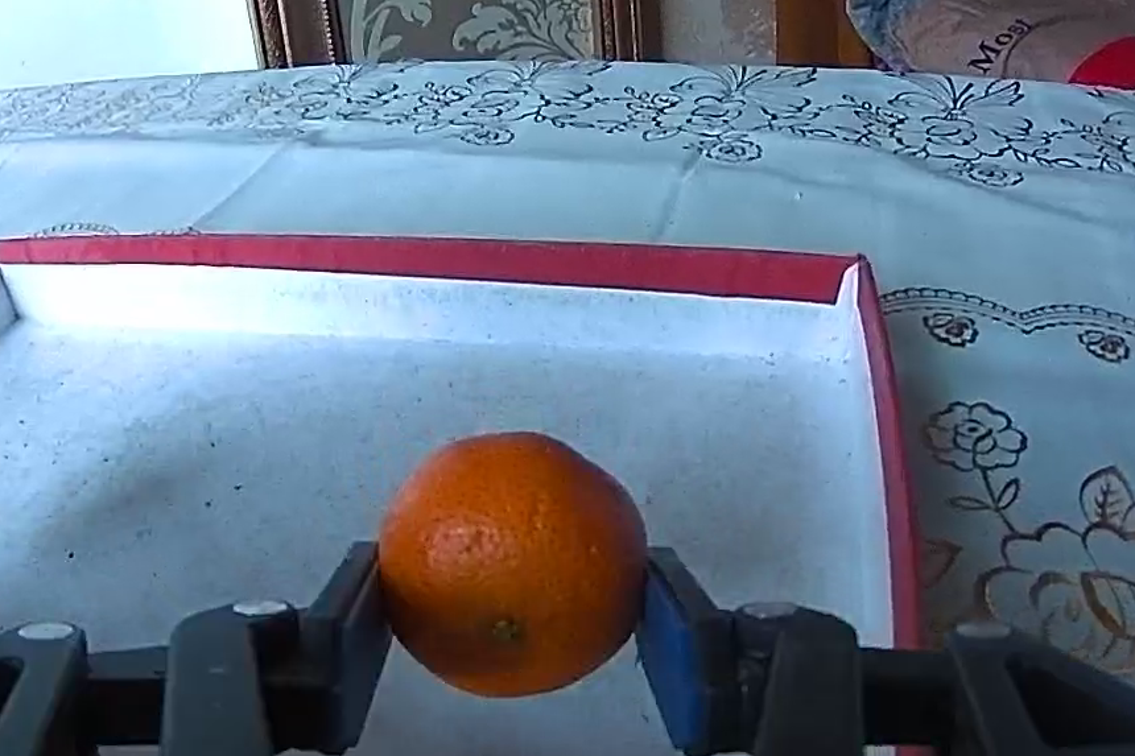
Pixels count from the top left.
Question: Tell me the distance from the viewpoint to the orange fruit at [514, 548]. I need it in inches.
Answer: Roughly 4.8 inches

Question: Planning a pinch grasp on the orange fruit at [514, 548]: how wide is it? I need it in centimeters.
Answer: Roughly 3.5 centimeters

